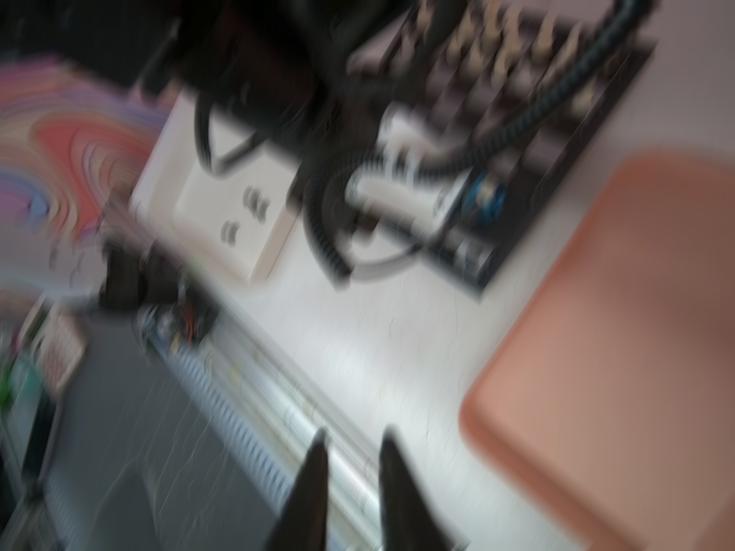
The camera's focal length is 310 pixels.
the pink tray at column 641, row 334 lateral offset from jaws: Right: 244 millimeters.
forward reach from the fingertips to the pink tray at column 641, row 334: 144 millimeters.
